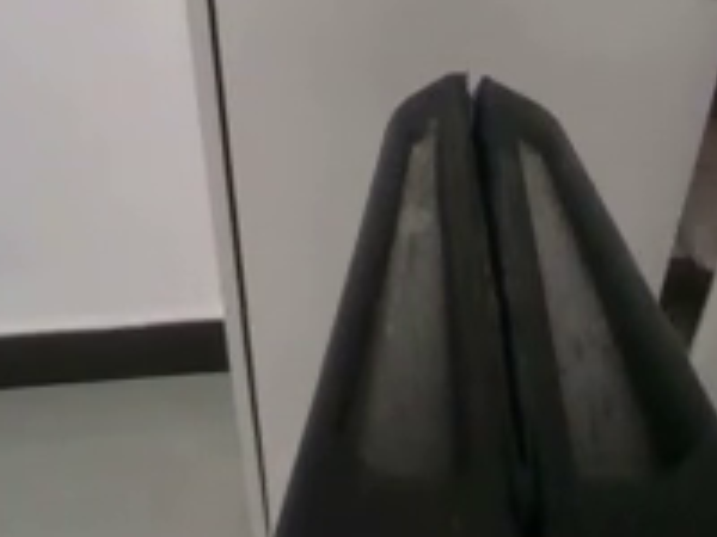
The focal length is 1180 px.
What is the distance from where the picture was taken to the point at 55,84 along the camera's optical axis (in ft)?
2.568

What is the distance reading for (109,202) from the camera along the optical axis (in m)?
0.870

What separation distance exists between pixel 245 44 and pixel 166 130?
38.5 centimetres

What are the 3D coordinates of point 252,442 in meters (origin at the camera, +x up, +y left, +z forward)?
(-0.094, 0.057, 0.655)

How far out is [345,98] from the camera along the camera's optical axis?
47.9 cm

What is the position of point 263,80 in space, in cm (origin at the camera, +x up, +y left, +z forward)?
(7.5, 3.7, 46.3)

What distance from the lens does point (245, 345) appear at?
1.934 feet

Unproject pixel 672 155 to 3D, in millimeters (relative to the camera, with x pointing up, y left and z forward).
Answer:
(53, -146, 540)

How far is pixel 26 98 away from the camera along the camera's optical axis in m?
0.790

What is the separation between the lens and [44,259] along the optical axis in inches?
35.61

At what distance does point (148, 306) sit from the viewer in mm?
959

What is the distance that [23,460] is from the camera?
963 millimetres

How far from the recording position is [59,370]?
0.990 meters
